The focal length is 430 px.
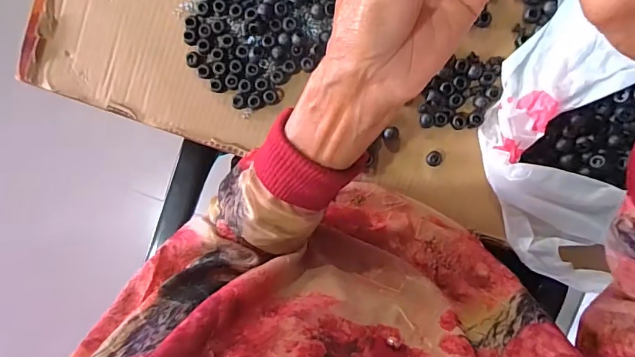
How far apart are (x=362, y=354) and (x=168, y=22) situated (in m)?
0.357

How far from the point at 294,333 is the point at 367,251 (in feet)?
0.387

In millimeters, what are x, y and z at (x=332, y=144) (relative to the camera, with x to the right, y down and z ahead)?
(9, -21, 258)

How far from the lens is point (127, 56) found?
1.428ft

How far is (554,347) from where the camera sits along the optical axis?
0.294m

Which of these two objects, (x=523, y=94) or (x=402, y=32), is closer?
(x=402, y=32)

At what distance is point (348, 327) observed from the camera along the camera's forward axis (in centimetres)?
28.8

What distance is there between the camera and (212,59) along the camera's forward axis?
1.386ft

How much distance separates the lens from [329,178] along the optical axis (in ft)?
0.953

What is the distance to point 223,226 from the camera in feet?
1.059

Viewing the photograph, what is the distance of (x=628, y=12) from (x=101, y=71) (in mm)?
441

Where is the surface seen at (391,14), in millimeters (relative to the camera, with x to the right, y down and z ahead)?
(33, -73, 193)

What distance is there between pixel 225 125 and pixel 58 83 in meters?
0.176

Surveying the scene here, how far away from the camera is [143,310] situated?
0.846ft

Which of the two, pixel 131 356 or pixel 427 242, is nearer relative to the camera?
pixel 131 356

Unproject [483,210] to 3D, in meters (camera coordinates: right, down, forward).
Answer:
(0.168, 0.032, 0.436)

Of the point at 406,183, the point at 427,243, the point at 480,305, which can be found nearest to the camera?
the point at 480,305

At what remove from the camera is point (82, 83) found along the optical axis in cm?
43.9

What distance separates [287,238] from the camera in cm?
32.3

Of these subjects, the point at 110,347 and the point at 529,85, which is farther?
the point at 529,85

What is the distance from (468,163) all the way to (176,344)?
320 mm

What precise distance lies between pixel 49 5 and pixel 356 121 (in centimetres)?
37.5

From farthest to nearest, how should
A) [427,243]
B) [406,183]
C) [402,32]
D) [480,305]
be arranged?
[406,183] > [427,243] > [480,305] > [402,32]
